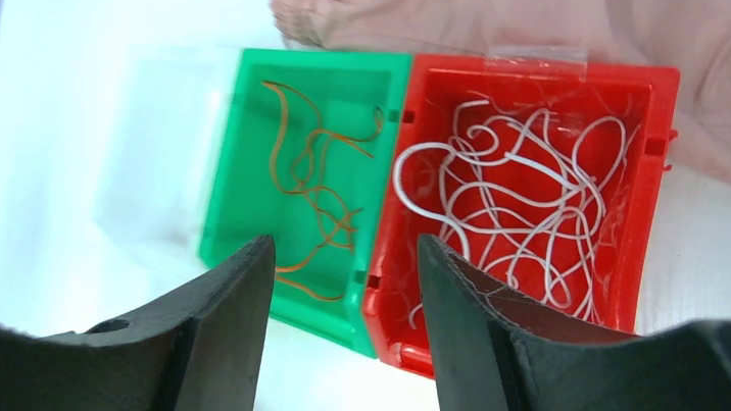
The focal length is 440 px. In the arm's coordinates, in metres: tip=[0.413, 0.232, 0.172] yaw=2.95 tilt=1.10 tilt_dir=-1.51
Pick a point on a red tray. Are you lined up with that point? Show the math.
Red tray: pixel (622, 91)
Going straight down, the gripper lands at: (454, 251)
Error right in the picture ≈ 0.096 m
Error up in the picture ≈ 0.069 m
Picture right, in the arm's axes = (cos(yaw), sin(yaw)) = (cos(2.95), sin(2.95)) = (-0.982, 0.190)
Picture up, in the arm's axes = (-sin(yaw), cos(yaw)) = (-0.190, -0.982)
Move = error right * picture right + error up * picture up = 0.096 * (-0.982, 0.190) + 0.069 * (-0.190, -0.982) = (-0.107, -0.050) m
New position = tip + move = (0.413, 0.232) + (-0.107, -0.050) = (0.306, 0.182) m
Length of the move = sqrt((-0.107)^2 + (-0.050)^2) = 0.118 m
Lined up (within 0.02 m)? 0.118 >= 0.02, so no
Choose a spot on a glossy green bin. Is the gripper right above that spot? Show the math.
Glossy green bin: pixel (354, 83)
Going straight down, the gripper lands at: (454, 251)
Error right in the picture ≈ -0.044 m
Error up in the picture ≈ 0.102 m
Picture right, in the arm's axes = (cos(yaw), sin(yaw)) = (cos(2.95), sin(2.95)) = (-0.982, 0.190)
Picture up, in the arm's axes = (-sin(yaw), cos(yaw)) = (-0.190, -0.982)
Move = error right * picture right + error up * picture up = -0.044 * (-0.982, 0.190) + 0.102 * (-0.190, -0.982) = (0.024, -0.109) m
New position = tip + move = (0.413, 0.232) + (0.024, -0.109) = (0.437, 0.123) m
Length of the move = sqrt(0.024^2 + (-0.109)^2) = 0.112 m
Lined up (within 0.02 m)? 0.112 >= 0.02, so no
